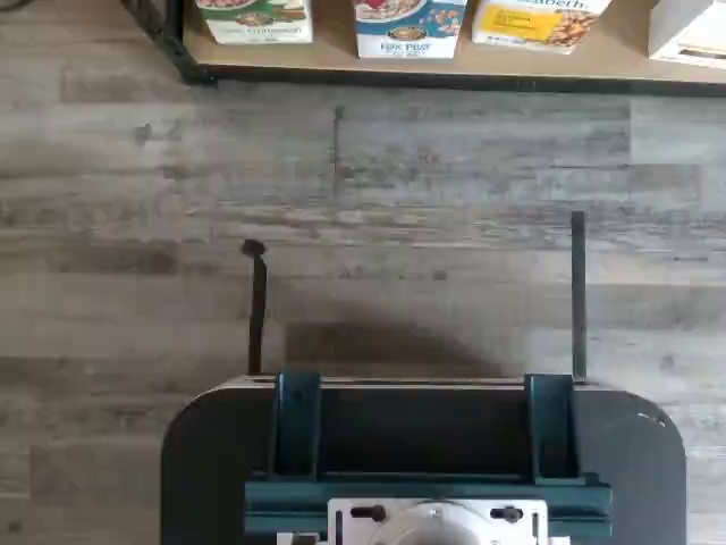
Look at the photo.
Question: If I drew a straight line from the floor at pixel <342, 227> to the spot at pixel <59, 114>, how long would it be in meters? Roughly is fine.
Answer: Straight line: 0.44 meters.

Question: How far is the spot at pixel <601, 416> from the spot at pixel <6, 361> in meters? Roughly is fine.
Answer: Roughly 0.82 meters in a straight line.

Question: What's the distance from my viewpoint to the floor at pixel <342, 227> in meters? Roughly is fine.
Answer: 0.99 meters, roughly.

